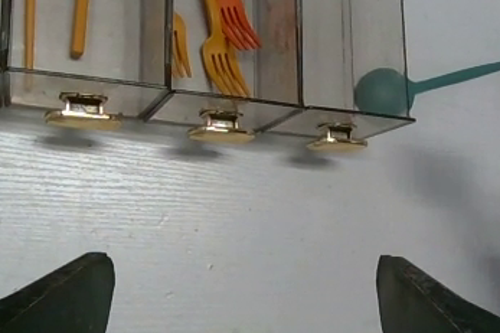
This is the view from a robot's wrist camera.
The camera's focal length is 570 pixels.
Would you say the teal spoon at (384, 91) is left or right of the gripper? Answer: right
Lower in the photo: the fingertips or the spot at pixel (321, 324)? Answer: the spot at pixel (321, 324)
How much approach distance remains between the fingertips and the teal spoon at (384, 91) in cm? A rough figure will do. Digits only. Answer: 22
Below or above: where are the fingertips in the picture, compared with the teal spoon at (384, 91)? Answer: below
